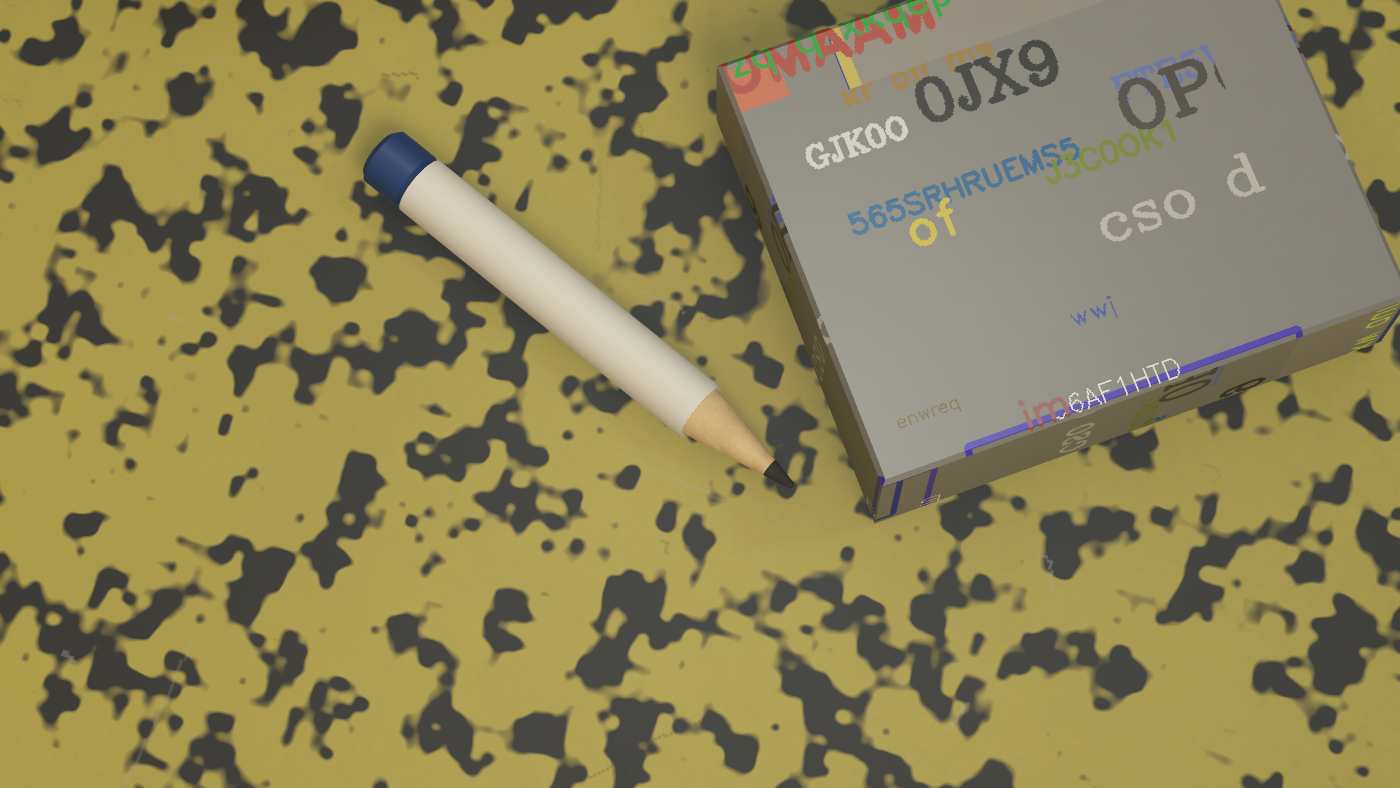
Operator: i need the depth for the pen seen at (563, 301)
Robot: The pen seen at (563, 301) sits about 0.524 m away.
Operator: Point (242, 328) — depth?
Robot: 0.534 m from the camera.
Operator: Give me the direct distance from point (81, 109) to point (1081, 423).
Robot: That's roughly 0.175 m.
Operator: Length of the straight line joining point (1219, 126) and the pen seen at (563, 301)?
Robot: roughly 0.108 m
